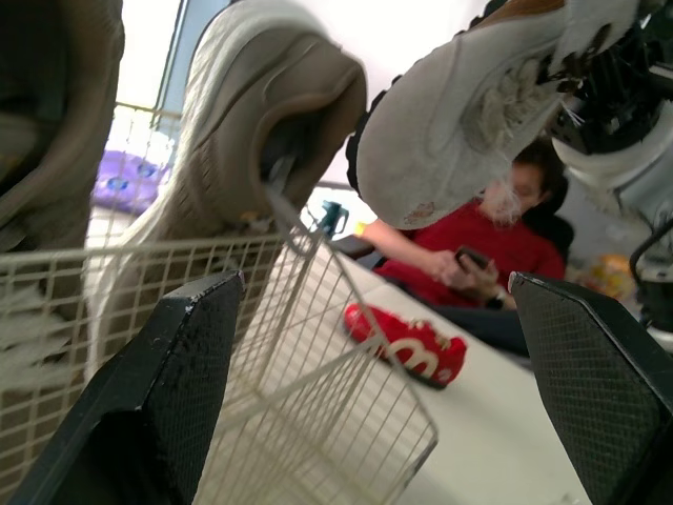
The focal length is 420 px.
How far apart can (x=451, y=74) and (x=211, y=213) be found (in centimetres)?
12.9

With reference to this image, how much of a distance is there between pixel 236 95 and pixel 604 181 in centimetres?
23.1

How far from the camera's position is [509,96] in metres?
0.177

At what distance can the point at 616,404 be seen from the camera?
0.065m

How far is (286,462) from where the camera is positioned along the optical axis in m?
0.328

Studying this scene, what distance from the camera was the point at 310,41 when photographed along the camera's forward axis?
0.202 metres

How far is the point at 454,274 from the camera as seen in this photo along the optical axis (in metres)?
0.972

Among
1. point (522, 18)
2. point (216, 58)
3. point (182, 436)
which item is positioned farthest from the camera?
point (216, 58)

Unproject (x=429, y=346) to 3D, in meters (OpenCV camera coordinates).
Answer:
(0.113, 0.116, 0.504)

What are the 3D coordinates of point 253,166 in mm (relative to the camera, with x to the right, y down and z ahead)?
(-41, -41, 203)

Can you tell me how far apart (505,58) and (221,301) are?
0.491ft

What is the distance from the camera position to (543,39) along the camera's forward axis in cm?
16.3

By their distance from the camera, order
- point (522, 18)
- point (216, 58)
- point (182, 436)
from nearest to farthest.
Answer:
point (182, 436) < point (522, 18) < point (216, 58)

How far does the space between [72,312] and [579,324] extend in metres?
0.194

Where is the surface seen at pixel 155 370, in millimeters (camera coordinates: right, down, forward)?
(-26, 17, 58)

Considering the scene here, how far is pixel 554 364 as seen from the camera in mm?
82

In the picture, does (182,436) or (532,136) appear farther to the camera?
(532,136)

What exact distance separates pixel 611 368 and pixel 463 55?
0.444 feet

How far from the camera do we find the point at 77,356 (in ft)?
0.615

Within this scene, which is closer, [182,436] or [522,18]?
[182,436]

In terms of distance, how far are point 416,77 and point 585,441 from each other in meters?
0.142

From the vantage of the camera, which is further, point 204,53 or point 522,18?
point 204,53

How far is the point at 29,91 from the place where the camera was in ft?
0.419
